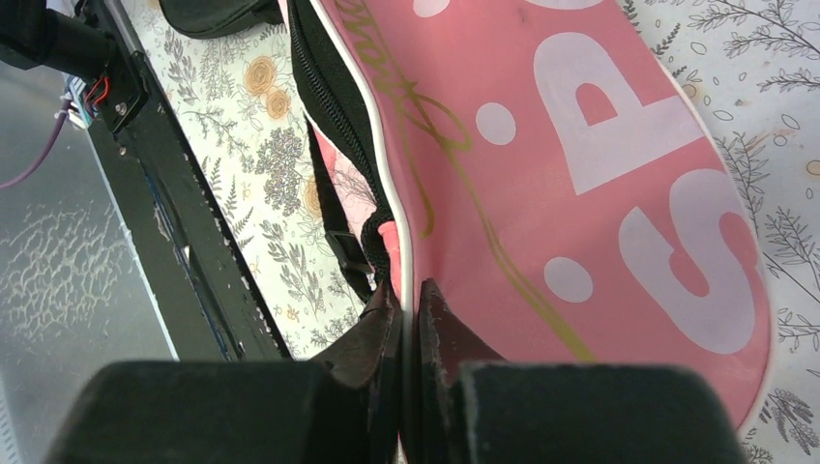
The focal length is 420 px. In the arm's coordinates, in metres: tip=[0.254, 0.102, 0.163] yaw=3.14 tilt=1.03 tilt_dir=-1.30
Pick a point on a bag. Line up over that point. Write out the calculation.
Bag: pixel (502, 111)
Spot straight below the gripper: (510, 281)
Error right in the image ~ 0.027 m
Error up in the image ~ 0.071 m
Image right, in the arm's axes = (cos(yaw), sin(yaw)) = (cos(3.14), sin(3.14)) = (-1.000, 0.002)
Image up, in the arm's axes = (-sin(yaw), cos(yaw)) = (-0.002, -1.000)
Move = error right * image right + error up * image up = 0.027 * (-1.000, 0.002) + 0.071 * (-0.002, -1.000) = (-0.027, -0.071) m
New position = tip + move = (0.254, 0.102) + (-0.027, -0.071) = (0.227, 0.031) m
Distance to move = sqrt((-0.027)**2 + (-0.071)**2) = 0.076 m
Lined up to begin with (within 0.02 m)? 0.076 >= 0.02, so no
